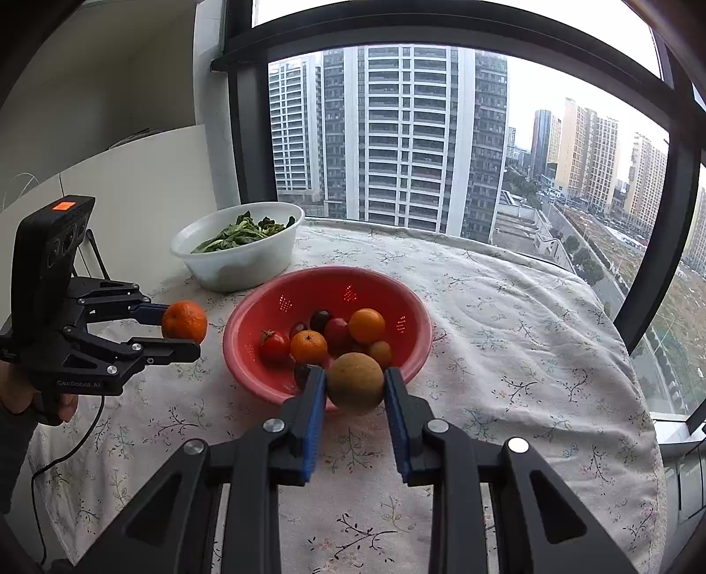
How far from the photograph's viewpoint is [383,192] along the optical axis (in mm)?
663

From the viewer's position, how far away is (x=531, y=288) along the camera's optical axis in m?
0.38

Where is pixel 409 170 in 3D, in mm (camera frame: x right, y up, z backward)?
(136, 338, -605)

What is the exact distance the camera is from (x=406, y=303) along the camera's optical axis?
27.5 cm

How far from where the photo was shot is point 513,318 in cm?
32.8

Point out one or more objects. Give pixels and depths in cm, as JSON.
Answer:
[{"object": "round tan-brown fruit", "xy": [355, 382], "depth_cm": 11.8}]

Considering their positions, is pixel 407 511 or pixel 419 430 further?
pixel 407 511

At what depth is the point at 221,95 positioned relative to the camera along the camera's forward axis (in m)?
0.48

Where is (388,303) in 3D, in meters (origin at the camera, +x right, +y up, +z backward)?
(0.038, 0.003, -0.296)

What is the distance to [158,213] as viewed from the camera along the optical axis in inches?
17.81

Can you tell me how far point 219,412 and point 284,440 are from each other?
0.19 metres

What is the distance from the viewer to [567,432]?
0.596ft

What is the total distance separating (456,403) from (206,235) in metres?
0.48

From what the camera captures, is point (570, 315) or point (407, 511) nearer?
point (407, 511)

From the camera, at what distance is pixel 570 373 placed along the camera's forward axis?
0.24m

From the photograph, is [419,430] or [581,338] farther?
[581,338]

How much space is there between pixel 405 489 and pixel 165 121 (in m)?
0.87

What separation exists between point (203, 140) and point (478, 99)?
25.87 inches
